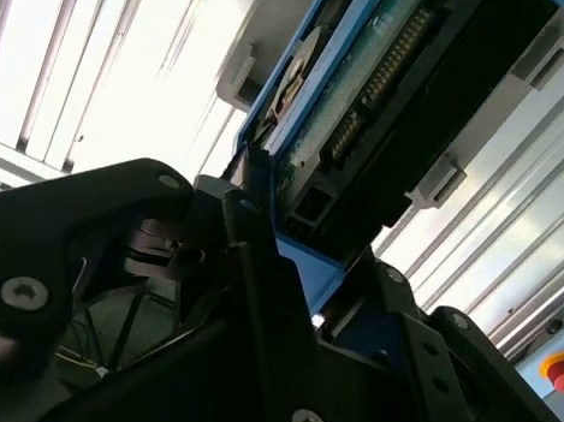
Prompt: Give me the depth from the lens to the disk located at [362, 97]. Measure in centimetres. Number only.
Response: 11.5

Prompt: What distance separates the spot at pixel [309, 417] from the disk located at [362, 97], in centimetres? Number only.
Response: 7.5

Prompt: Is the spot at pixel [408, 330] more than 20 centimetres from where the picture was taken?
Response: nope

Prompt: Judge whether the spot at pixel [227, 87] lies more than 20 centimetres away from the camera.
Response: yep

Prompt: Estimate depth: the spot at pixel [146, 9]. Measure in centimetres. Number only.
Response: 34.4

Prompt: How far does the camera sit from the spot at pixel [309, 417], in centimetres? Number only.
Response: 6.6

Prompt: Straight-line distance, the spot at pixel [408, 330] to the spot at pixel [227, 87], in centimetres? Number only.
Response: 29.8

